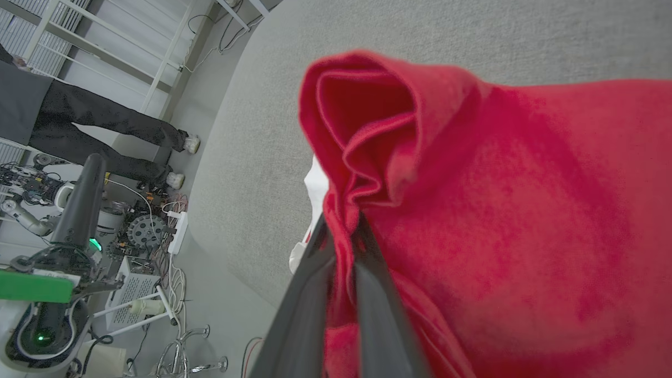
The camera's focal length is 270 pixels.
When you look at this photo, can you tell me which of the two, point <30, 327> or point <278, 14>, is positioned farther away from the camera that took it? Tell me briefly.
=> Point <278, 14>, it's more distant.
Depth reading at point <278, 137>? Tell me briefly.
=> Somewhere near 334 mm.
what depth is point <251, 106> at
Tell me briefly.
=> Depth: 421 mm.
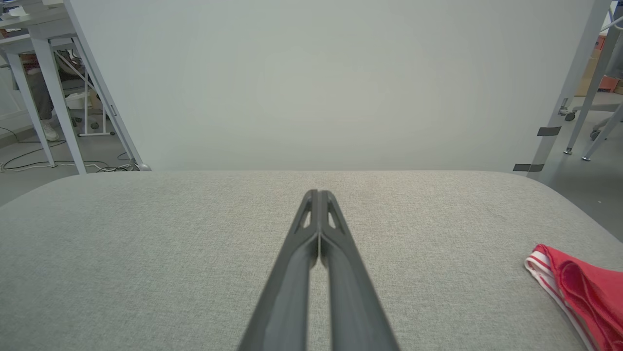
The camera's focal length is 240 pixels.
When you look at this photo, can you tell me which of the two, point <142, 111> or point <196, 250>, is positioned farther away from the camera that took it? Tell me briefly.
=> Point <142, 111>, it's more distant.
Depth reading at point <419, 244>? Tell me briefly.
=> Somewhere near 282 mm.
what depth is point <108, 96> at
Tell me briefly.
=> Depth: 743 mm.
